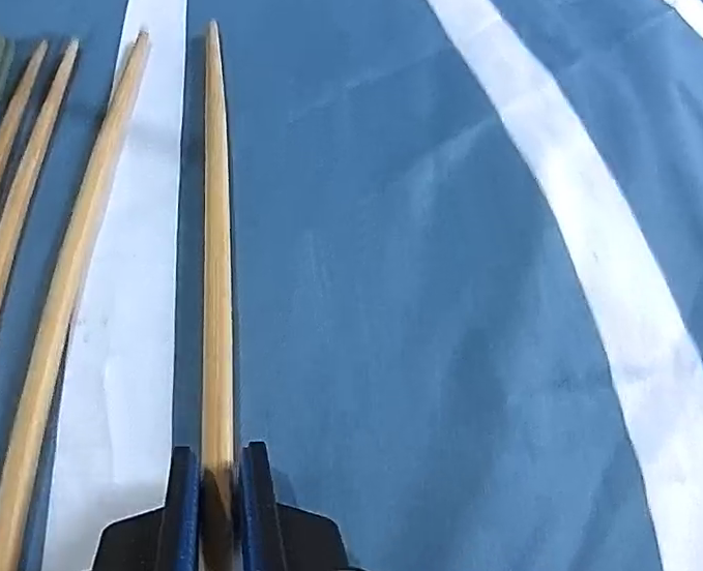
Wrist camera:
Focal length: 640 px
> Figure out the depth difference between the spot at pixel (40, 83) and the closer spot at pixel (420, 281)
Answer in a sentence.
Depth difference is 66 millimetres.
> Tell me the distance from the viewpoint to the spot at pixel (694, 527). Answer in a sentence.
The spot at pixel (694, 527) sits about 119 millimetres away.
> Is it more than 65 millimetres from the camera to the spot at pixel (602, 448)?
Yes
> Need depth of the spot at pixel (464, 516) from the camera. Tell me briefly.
About 123 millimetres from the camera.
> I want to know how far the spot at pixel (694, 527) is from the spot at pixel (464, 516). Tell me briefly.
About 54 millimetres apart.
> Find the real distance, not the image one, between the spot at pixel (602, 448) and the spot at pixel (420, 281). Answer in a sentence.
It comes to 60 millimetres.
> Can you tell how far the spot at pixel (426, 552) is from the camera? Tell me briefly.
Estimated at 118 millimetres.
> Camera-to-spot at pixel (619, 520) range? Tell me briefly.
Estimated at 121 millimetres.
